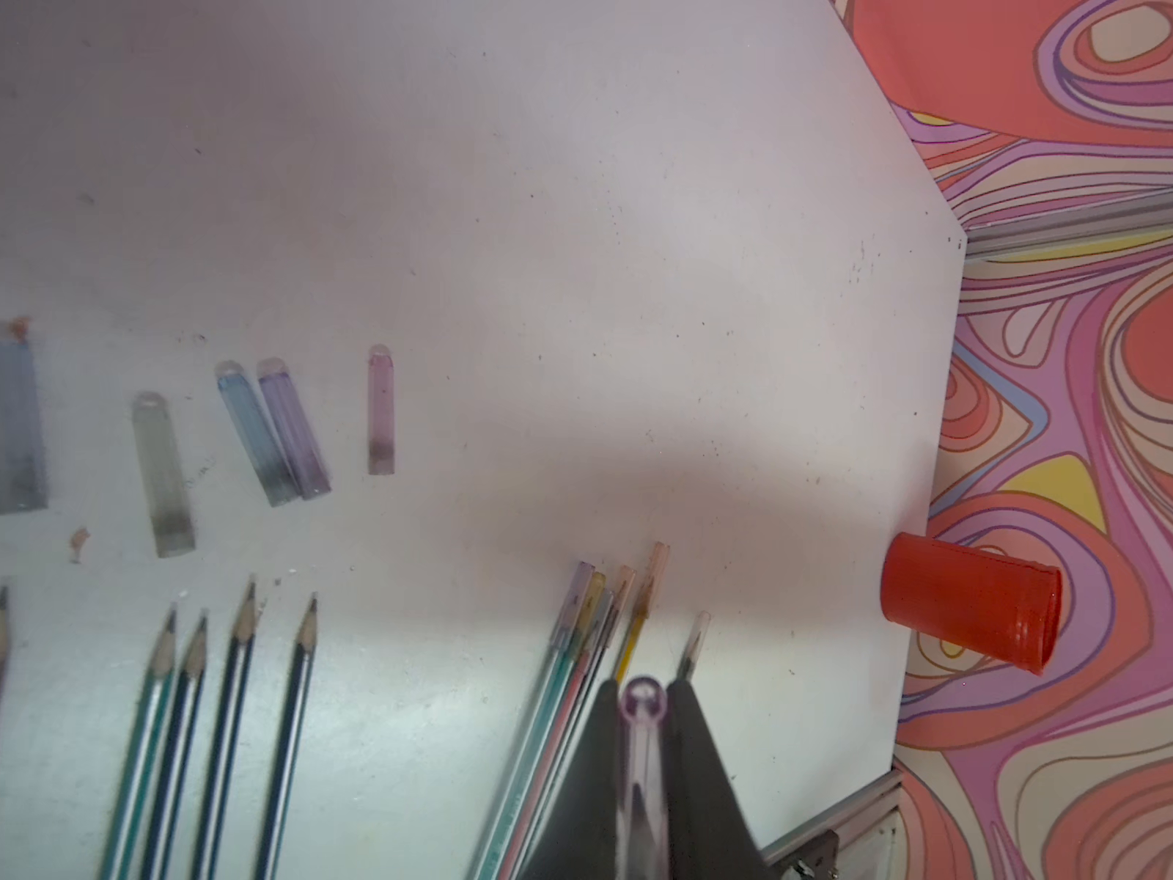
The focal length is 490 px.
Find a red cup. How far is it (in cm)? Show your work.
Position in the image: (983, 600)
Edge pixels: (959, 645), (983, 551)
Apparent span = √((983 − 959)² + (645 − 551)²) = 97 px
Actual span ≈ 9.8 cm
Depth = focal length × actual span / apparent span = 490 × 9.8 / 97 = 49.5 cm
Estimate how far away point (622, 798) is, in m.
0.07
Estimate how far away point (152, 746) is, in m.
0.17
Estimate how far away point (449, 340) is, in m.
0.23
